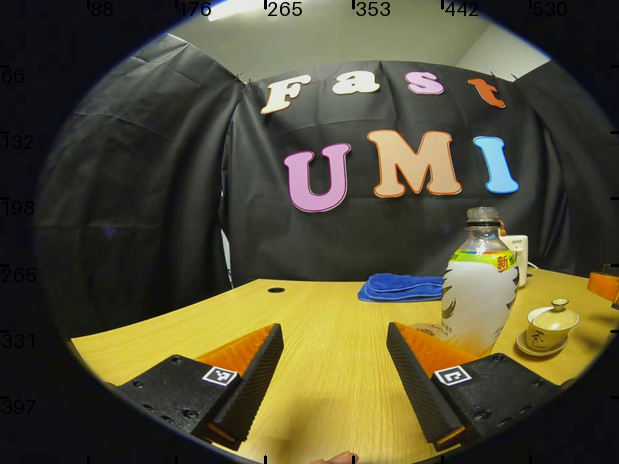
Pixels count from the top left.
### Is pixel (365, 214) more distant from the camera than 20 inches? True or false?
true

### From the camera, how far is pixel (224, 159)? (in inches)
31.7 inches

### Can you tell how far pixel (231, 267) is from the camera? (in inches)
30.5 inches

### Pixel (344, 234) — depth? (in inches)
29.5 inches

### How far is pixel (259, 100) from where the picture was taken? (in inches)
33.4 inches

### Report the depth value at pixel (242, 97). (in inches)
33.0 inches

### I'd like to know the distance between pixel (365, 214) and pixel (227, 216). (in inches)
21.6 inches

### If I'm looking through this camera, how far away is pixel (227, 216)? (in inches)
31.5 inches

